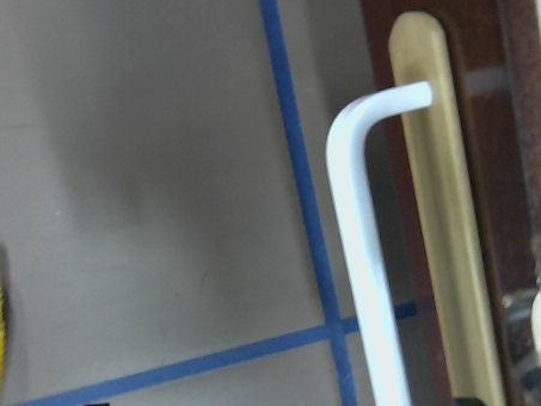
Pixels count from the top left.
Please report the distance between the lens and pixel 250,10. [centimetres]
30.6 centimeters

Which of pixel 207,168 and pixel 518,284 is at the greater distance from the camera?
pixel 207,168

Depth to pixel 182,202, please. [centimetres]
30.7 centimeters

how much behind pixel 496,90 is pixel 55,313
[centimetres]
12.2 centimeters

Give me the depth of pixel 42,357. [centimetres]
29.8 centimeters

